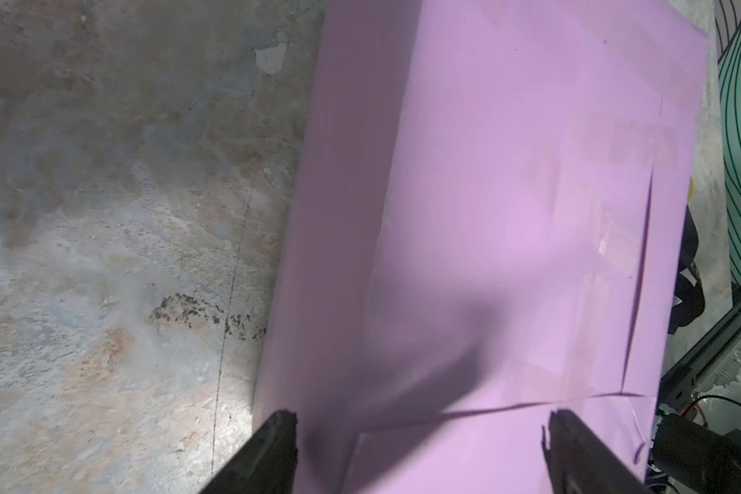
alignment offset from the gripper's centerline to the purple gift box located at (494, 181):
right: 2 centimeters and up: 5 centimeters
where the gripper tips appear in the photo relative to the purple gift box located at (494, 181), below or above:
below
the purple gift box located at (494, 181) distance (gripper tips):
7 centimeters
